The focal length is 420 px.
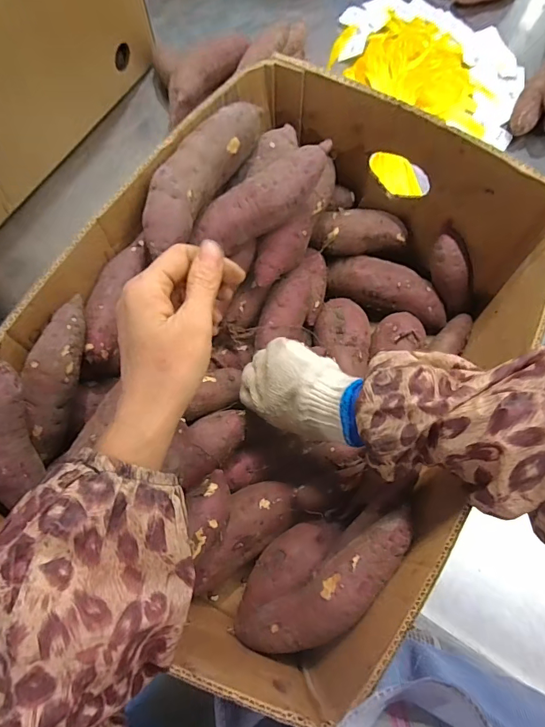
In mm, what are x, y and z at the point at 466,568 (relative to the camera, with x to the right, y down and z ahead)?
(240, 255, 477)

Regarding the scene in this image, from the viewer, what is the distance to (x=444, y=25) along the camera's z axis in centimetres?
78.6

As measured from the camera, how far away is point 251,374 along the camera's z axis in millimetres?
427

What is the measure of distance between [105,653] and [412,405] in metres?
0.23

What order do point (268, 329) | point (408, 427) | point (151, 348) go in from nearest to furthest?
point (151, 348)
point (408, 427)
point (268, 329)

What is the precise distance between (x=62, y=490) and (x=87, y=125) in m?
0.69

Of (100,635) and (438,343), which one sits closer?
(100,635)

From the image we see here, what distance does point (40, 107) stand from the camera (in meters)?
0.66

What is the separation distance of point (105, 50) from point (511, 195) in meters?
0.60

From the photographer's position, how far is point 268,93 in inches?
19.96

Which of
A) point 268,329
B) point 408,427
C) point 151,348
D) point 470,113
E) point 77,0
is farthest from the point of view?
point 470,113

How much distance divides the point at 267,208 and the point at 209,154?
69 millimetres

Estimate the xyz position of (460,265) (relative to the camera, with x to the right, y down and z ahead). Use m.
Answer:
(0.224, -0.110, 0.519)

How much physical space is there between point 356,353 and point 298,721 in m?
0.38

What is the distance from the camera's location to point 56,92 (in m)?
0.67

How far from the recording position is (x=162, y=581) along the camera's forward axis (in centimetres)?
23.2

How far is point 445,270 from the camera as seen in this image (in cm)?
51.9

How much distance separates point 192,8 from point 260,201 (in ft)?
2.00

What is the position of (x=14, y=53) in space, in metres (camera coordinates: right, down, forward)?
(-0.315, -0.368, 0.593)

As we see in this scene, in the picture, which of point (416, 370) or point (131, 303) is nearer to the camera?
point (131, 303)

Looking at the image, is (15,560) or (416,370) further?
(416,370)

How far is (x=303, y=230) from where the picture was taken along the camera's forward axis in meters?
0.49

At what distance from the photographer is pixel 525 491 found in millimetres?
239
